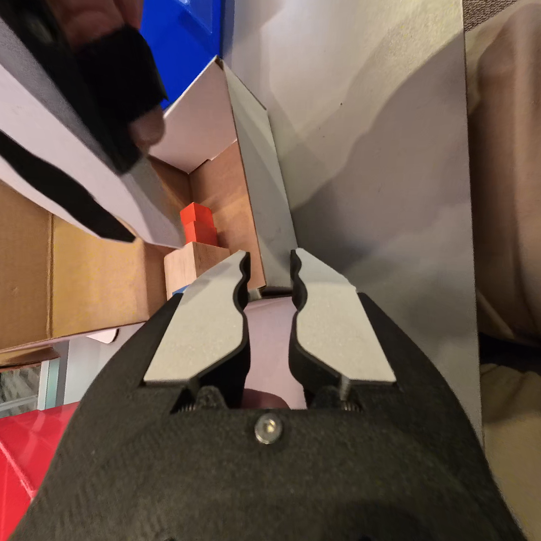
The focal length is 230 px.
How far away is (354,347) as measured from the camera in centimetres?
7.1

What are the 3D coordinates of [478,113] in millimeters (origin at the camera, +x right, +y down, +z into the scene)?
(113, -85, 123)

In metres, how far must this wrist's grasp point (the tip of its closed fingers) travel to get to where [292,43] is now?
0.171

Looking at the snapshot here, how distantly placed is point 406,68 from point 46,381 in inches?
29.86

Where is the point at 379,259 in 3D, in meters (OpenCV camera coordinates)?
(0.062, -0.007, 0.131)

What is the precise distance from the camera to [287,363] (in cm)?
16.0

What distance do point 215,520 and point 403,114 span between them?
180 mm

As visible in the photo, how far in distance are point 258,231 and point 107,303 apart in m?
0.151

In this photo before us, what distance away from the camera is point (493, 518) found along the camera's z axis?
0.041 m

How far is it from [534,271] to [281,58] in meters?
0.222

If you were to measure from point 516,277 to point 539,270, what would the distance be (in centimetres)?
1.1

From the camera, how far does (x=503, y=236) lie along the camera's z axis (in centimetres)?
12.0

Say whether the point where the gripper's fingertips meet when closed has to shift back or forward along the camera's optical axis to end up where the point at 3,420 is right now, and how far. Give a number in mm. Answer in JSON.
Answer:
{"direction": "forward", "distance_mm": 129}

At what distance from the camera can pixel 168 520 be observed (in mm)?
38

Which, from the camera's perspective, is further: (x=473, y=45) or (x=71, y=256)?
(x=71, y=256)

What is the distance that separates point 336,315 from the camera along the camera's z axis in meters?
0.082

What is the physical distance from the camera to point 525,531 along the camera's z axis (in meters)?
0.106

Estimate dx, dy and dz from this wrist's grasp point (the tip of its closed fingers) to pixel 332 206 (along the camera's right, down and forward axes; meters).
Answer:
(0.040, -0.031, 0.006)

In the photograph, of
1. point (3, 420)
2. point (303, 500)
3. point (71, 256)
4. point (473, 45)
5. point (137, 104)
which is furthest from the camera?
point (3, 420)

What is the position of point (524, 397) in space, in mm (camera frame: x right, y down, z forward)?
(147, 73, 131)

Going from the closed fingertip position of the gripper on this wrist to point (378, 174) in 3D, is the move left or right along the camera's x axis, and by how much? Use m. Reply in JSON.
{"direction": "right", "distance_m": 0.064}

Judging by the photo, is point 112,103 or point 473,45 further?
point 473,45

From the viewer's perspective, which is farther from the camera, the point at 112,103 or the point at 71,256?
the point at 71,256

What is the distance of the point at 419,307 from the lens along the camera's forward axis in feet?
0.386

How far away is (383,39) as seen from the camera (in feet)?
0.452

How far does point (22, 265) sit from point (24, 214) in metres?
0.047

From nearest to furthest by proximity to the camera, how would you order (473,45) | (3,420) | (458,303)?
(458,303) → (473,45) → (3,420)
